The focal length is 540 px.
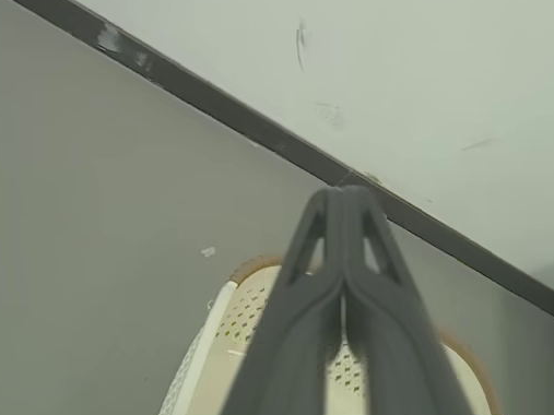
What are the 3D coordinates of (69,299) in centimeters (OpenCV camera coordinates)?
(-17.6, 7.8, 49.8)

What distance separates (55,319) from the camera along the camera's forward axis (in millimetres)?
484

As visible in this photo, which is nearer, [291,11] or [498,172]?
[291,11]

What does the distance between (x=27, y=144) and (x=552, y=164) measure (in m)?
0.58

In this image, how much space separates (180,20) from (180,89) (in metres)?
0.09

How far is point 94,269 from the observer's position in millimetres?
520

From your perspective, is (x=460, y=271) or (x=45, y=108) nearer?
(x=45, y=108)

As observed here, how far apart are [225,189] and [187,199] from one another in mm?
51

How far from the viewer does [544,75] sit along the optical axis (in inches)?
20.73

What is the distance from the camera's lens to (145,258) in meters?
0.55

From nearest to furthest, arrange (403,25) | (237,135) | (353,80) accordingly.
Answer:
1. (403,25)
2. (353,80)
3. (237,135)

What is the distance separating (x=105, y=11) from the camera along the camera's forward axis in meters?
0.64

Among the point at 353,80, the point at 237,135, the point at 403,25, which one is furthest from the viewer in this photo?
the point at 237,135

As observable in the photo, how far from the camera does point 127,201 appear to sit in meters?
0.57

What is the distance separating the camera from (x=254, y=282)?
0.46 m

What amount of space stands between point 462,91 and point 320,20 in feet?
0.59

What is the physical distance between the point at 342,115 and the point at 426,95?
0.364 ft

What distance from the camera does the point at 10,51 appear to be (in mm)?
589

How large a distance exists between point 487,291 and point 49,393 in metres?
0.58

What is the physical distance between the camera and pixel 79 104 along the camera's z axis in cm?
60.0

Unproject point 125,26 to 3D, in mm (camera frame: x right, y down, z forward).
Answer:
(-184, -219, 647)

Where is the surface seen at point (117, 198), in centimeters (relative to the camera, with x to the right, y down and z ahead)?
(-15.9, -1.0, 56.7)
